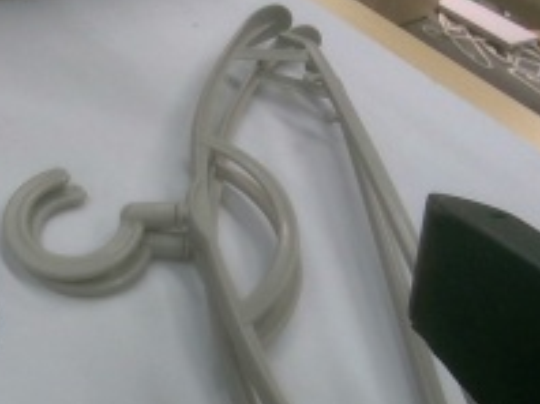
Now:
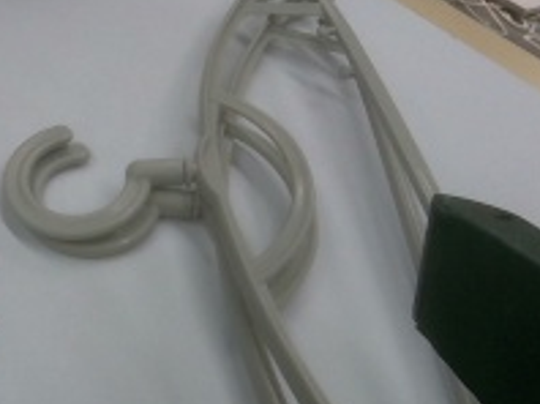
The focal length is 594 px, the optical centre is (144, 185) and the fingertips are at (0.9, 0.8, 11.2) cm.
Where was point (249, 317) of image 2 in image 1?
[235, 354]
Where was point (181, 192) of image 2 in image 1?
[172, 234]
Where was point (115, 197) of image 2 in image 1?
[110, 239]
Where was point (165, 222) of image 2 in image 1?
[157, 263]
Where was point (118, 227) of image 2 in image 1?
[112, 268]
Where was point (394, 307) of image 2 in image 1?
[373, 347]
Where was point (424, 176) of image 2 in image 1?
[402, 220]
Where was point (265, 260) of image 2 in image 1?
[252, 303]
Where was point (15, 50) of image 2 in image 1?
[14, 92]
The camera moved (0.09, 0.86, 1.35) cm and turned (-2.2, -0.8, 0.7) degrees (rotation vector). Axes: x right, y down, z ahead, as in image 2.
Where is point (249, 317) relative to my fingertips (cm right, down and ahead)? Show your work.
Match in image 1: (235, 354)
Lens distortion: small, but the shift is too small to rely on once the turn is undone
Depth ≈ 22.9 cm
Right of the camera = (x − centre x) × depth / focal length = (249 − 144) × 22.9 / 594 = 4.0 cm
Down from the camera = (y − centre y) × depth / focal length = (317 − 185) × 22.9 / 594 = 5.1 cm
From the fingertips = (right, down, depth) − fingertips = (4.0, 5.1, 22.9) − (0.9, 0.8, 11.2) = (3.1, 4.3, 11.7) cm
If I closed now, would that point be between the fingertips? no
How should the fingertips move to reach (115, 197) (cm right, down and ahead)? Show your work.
Match in image 1: (110, 239)
Lens distortion: small
Without the rotation = (110, 239) rotated by (2.2, 0.8, -0.7) degrees = (119, 216)
Shift in y = 216 − 197 = 19 px
Pixels from centre = 216 − 185 = 31 px
Depth = (focal length × move down − pixels from centre × move ahead) / shift = (594 × 0.86 − 31 × 1.35) / 19 = (510.84 − 41.85) / 19 = 468.99 / 19 = 24.7 cm
Right of the camera = (x − centre x) × depth / focal length = (115 − 144) × 24.7 / 594 = -1.2 cm
Down from the camera = (y − centre y) × depth / focal length = (197 − 185) × 24.7 / 594 = 0.5 cm
From the fingertips = (right, down, depth) − fingertips = (-1.2, 0.5, 24.7) − (0.9, 0.8, 11.2) = (-2.1, -0.3, 13.5) cm
If I closed now, would that point be between the fingertips? no
